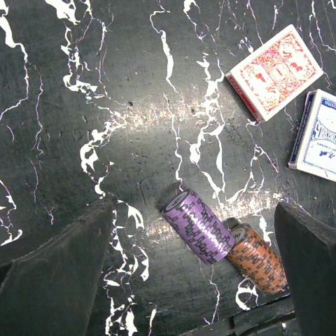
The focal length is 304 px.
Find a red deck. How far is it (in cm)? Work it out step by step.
Position in the image: (274, 71)
Edge pixels: (257, 50), (294, 98)
Span in the image = √((294 - 257)² + (98 - 50)²) = 61 px
Real span ≈ 6.4 cm
Depth = focal length · real span / span in the image = 304 · 6.4 / 61 = 31.9 cm
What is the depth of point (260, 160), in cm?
33.7
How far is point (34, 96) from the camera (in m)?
0.279
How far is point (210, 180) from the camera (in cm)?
32.4
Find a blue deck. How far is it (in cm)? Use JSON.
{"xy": [326, 134], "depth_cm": 33.7}
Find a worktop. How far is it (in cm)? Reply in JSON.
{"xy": [10, 105], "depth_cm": 27.5}
